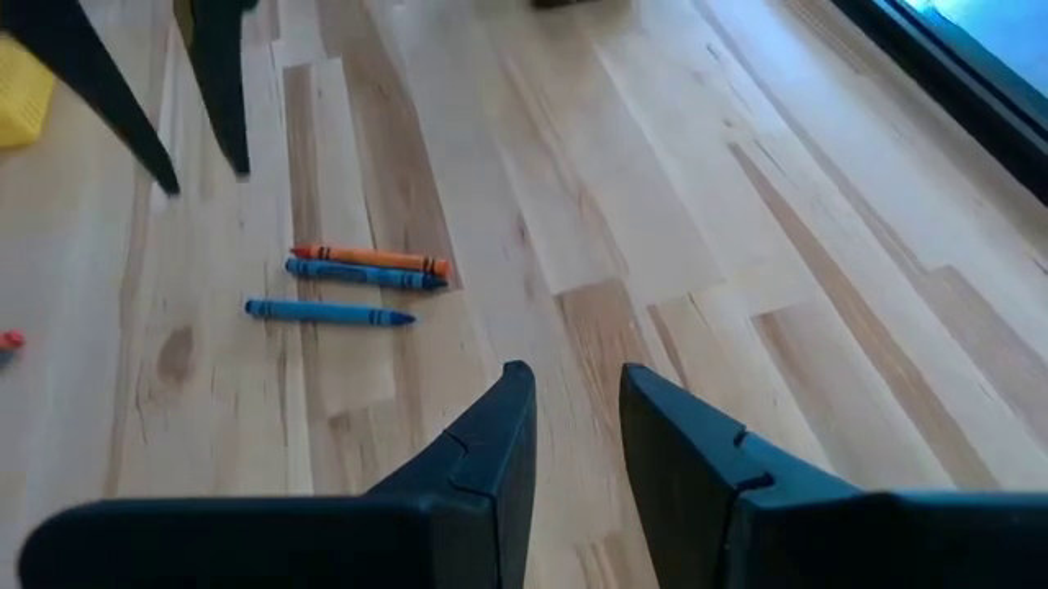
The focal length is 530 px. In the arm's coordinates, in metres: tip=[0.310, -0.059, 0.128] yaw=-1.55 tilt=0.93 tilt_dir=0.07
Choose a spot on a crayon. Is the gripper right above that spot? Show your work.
Crayon: at (267, 310)
Spot straight below the gripper: (582, 514)
Offset right in the image ≈ -0.162 m
Offset up in the image ≈ 0.102 m
Image right, in the arm's axes = (cos(yaw), sin(yaw)) = (cos(-1.55), sin(-1.55)) = (0.021, -1.000)
Image up, in the arm's axes = (-sin(yaw), cos(yaw)) = (1.000, 0.021)
Move = offset right × image right + offset up × image up = -0.162 × (0.021, -1.000) + 0.102 × (1.000, 0.021) = (0.099, 0.164) m
Target = tip + move = (0.310, -0.059) + (0.099, 0.164) = (0.409, 0.105) m
Length of the move = √(0.099² + 0.164²) = 0.192 m
Lined up (within 0.02 m)? 0.192 ≥ 0.02, so no
